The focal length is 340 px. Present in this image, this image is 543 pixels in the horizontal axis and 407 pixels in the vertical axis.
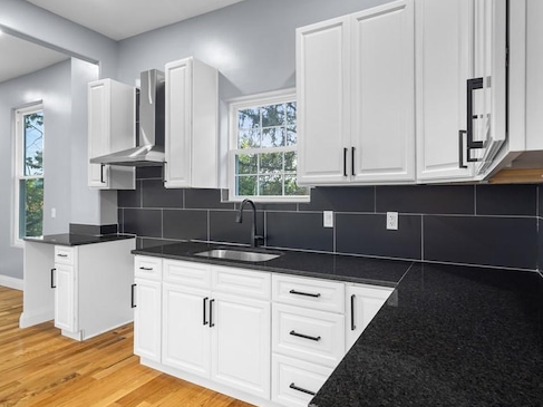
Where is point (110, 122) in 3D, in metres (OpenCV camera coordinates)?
(-1.51, -0.77, 3.31)

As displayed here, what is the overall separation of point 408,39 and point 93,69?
3.32 m

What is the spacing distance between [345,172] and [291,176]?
30.5 inches

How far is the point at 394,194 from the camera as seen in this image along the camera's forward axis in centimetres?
222

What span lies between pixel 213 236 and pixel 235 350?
3.62 ft

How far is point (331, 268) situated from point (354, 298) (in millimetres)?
243

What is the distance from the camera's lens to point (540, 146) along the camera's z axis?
0.54 m

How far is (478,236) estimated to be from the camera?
1.97 m

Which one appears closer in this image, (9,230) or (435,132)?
(435,132)

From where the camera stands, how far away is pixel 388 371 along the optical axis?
789mm

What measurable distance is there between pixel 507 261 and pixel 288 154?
5.45 ft

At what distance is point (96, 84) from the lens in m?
3.36

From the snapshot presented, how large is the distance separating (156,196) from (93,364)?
1491 mm

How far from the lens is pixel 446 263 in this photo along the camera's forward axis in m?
2.05

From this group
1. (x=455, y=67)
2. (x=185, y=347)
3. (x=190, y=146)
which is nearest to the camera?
(x=455, y=67)

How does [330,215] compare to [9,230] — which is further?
[9,230]

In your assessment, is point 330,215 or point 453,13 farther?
point 330,215

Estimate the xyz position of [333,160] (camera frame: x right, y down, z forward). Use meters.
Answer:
(0.38, -0.27, 2.07)

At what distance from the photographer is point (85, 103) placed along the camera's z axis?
372 cm

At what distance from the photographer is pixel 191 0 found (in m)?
2.91

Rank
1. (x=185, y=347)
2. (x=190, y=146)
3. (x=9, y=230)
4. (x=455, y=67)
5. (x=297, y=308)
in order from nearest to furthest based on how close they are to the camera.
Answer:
(x=455, y=67) < (x=297, y=308) < (x=185, y=347) < (x=190, y=146) < (x=9, y=230)

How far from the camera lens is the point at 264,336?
6.63ft

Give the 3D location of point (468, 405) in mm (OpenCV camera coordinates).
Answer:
(384, 392, 655)
